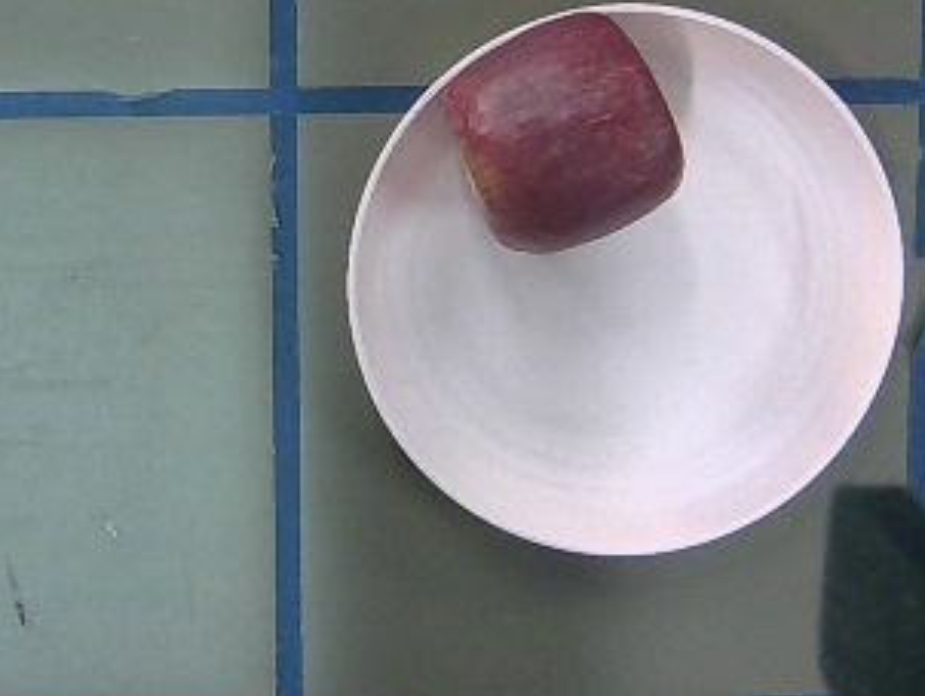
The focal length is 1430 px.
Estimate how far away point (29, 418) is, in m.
0.54
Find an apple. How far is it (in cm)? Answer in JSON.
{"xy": [571, 130], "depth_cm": 45.1}
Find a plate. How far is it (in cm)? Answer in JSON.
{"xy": [635, 400], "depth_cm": 53.3}
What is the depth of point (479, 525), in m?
0.54
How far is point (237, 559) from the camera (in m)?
0.54
